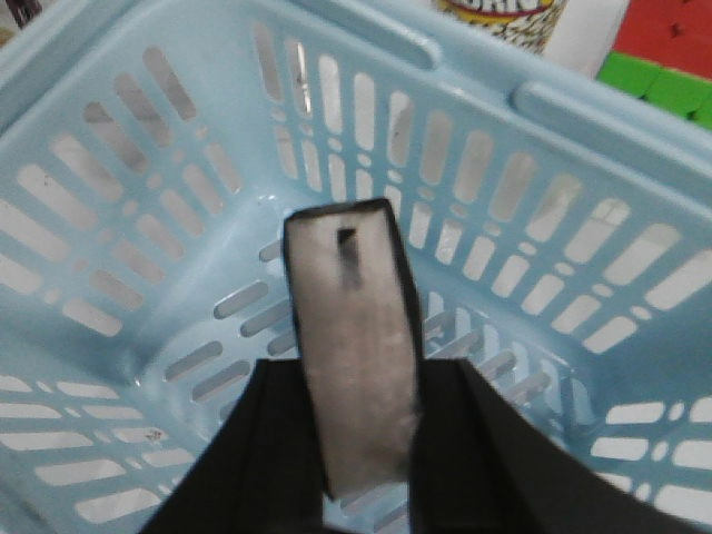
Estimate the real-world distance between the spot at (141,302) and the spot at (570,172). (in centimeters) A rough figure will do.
25 cm

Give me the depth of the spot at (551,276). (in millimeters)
274 mm

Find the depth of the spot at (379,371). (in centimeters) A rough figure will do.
9 cm

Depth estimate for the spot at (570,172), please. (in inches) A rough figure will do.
8 in

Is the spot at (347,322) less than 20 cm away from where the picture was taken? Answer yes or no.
yes

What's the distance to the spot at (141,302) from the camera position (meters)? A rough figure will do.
0.33 m

